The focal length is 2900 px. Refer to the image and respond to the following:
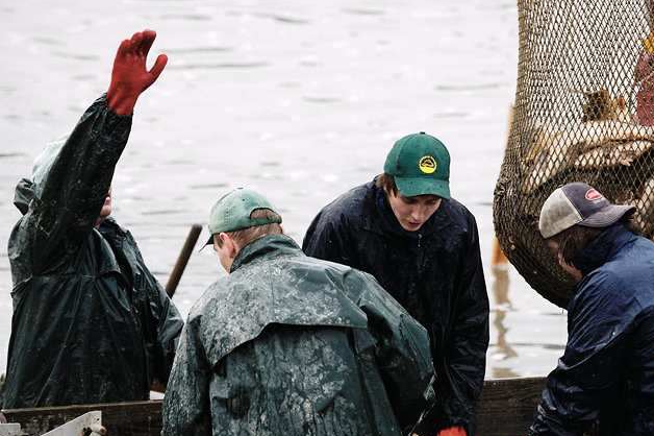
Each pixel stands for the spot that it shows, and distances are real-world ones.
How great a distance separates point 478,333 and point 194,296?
1132 centimetres

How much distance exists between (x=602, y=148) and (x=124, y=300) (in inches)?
72.2

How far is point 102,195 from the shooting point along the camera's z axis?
9.97 metres

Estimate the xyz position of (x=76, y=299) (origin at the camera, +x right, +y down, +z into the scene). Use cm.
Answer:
(-88, 29, 1024)

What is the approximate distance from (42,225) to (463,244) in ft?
5.52

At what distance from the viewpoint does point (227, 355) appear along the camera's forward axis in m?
8.13

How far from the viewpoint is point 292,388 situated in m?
8.06

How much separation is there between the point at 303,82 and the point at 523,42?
1083 inches

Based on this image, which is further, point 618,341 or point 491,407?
point 491,407

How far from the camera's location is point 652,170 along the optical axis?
10.6 m

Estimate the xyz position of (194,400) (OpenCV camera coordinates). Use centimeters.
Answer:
(-38, 52, 828)

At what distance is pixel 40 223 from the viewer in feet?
32.8

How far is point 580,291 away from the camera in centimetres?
883

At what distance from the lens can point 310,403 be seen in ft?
26.4

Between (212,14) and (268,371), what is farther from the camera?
(212,14)

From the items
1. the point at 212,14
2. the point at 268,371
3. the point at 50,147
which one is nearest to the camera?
the point at 268,371

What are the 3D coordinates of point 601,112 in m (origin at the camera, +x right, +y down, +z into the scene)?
(1.03, -0.40, 10.85)

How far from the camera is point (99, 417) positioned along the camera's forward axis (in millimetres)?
9069

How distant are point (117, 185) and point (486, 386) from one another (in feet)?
58.3

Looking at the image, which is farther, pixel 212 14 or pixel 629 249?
pixel 212 14

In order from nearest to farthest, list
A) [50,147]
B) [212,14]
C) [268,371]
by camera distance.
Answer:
1. [268,371]
2. [50,147]
3. [212,14]

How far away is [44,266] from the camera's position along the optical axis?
33.4 ft

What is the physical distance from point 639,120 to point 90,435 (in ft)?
9.40
